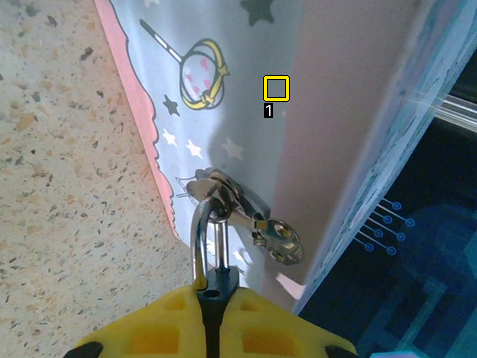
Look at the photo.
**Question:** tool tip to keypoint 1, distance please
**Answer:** approximately 6.4 centimeters

